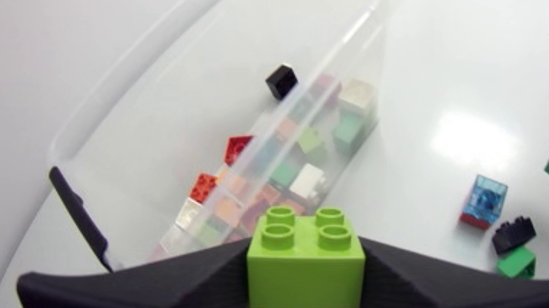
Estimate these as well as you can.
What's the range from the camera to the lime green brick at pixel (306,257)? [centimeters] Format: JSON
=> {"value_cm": 9.0}
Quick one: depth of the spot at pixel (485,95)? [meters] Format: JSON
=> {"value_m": 0.321}
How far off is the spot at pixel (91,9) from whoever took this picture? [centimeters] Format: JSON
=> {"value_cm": 43.5}
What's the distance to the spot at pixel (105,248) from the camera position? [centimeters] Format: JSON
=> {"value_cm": 15.3}
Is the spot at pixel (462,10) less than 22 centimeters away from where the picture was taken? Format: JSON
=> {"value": false}
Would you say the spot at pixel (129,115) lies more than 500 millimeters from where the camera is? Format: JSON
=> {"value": false}
